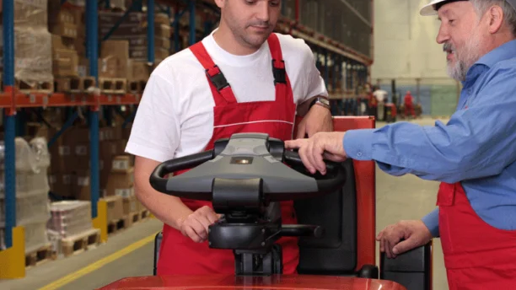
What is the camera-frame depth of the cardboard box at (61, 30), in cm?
775.8
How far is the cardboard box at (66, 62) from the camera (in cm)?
735.2
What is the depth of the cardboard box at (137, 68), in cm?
900.0
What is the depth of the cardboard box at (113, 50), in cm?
864.1
